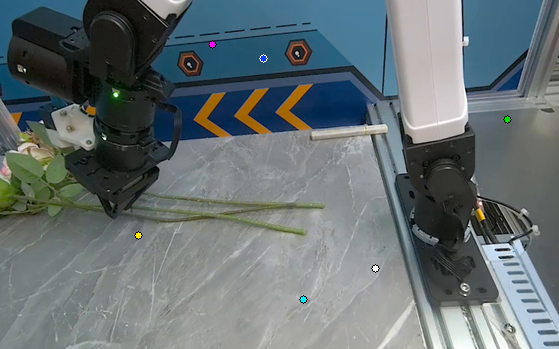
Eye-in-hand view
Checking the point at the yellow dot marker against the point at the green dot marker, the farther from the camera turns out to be the point at the green dot marker.
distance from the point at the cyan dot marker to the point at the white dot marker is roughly 9 centimeters
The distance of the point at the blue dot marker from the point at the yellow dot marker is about 35 centimeters.
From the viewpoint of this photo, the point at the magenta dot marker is 65 centimeters away.
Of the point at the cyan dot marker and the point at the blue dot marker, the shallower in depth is the point at the cyan dot marker.
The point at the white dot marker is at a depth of 41 centimeters.
